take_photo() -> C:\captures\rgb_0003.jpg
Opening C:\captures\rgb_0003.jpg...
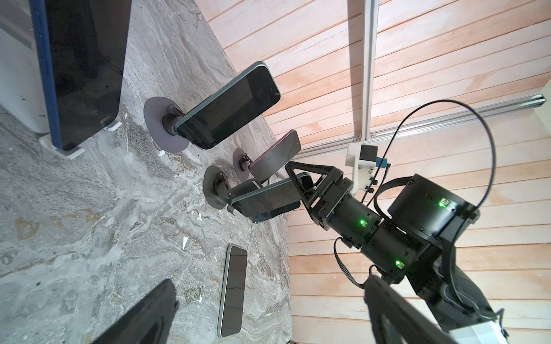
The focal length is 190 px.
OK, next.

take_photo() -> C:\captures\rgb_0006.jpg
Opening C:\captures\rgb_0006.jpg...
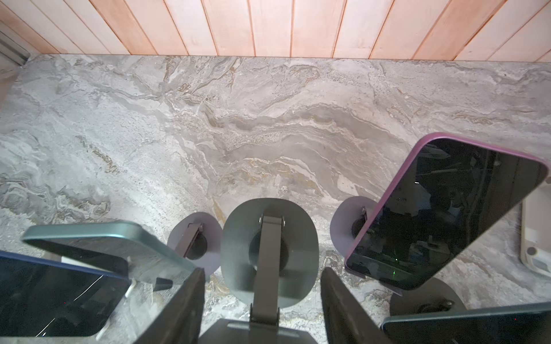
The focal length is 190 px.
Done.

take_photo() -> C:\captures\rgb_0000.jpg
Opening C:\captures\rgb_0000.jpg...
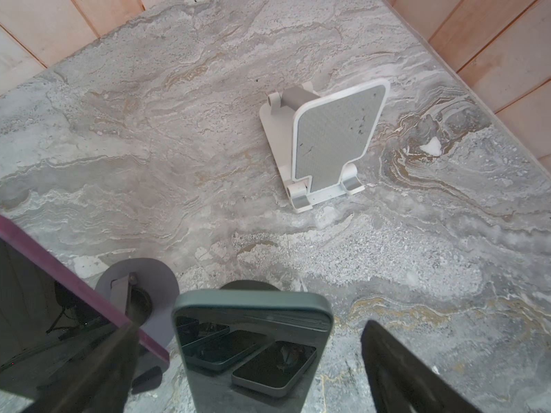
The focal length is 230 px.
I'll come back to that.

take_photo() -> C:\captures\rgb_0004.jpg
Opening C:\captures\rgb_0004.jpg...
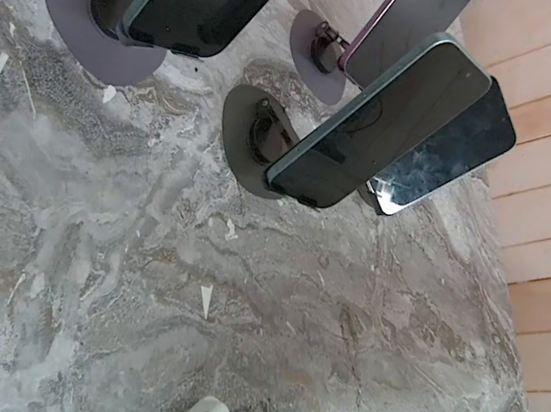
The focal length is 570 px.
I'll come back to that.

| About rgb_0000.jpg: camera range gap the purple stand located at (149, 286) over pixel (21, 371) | 9.9 cm |
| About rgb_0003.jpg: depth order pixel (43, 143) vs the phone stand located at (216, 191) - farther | the phone stand located at (216, 191) |
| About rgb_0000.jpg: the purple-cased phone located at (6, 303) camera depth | 8.1 cm |
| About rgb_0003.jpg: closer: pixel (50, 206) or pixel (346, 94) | pixel (50, 206) |
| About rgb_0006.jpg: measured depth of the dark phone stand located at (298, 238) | 16.1 cm |
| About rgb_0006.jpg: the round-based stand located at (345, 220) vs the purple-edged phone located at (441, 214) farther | the round-based stand |
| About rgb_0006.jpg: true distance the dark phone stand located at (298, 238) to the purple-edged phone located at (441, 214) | 10.8 cm |
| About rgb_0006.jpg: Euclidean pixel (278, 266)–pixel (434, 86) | 36.8 cm |
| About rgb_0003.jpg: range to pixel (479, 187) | 68.0 cm |
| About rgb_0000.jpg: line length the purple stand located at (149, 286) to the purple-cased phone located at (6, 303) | 12.8 cm |
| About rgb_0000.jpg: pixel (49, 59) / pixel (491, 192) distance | 50.2 cm |
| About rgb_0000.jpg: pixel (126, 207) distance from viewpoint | 21.7 cm |
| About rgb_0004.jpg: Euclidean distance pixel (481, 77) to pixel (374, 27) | 12.6 cm |
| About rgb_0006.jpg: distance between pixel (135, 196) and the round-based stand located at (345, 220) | 31.8 cm |
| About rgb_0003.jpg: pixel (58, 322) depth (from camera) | 16.5 cm |
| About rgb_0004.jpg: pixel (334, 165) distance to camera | 38.4 cm |
